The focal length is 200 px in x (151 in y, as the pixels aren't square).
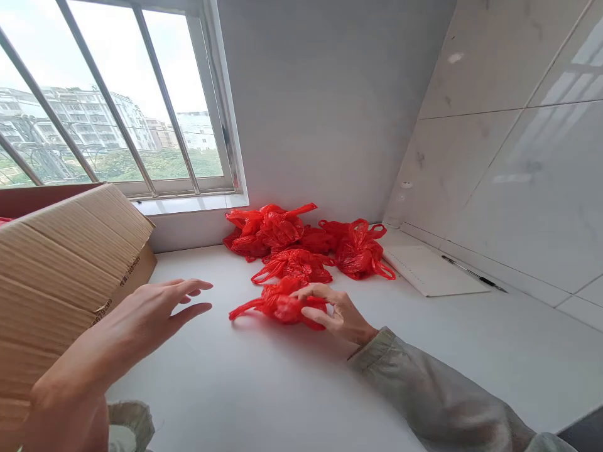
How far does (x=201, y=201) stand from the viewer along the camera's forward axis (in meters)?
0.675

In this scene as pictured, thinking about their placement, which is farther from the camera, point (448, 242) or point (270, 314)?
point (448, 242)

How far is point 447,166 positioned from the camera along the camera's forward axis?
556mm

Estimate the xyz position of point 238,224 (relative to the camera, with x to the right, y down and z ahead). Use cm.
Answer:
(-17.9, -0.7, 55.1)

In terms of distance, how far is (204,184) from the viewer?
73.1 cm

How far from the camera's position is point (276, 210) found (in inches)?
20.41

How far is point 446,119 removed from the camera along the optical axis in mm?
528

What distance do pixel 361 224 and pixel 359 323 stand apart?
0.332 meters

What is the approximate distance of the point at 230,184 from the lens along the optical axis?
0.732m

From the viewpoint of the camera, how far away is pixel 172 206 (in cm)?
65.5

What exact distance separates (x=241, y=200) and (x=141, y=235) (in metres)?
0.327

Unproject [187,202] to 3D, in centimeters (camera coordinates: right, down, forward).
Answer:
(-39.4, -10.8, 66.3)

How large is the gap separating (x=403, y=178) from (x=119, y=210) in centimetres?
76.5

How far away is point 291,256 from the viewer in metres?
0.476

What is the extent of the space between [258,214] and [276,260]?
0.559 ft

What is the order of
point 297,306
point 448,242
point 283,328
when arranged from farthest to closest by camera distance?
point 448,242 → point 283,328 → point 297,306

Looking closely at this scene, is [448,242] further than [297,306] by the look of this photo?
Yes

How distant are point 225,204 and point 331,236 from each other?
38.9 cm

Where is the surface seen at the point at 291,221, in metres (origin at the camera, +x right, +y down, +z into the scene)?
(-0.026, -0.015, 0.512)

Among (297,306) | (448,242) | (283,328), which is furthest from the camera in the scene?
(448,242)

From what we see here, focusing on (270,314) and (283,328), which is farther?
(283,328)

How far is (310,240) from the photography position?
54.0 centimetres

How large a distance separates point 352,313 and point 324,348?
0.114 metres
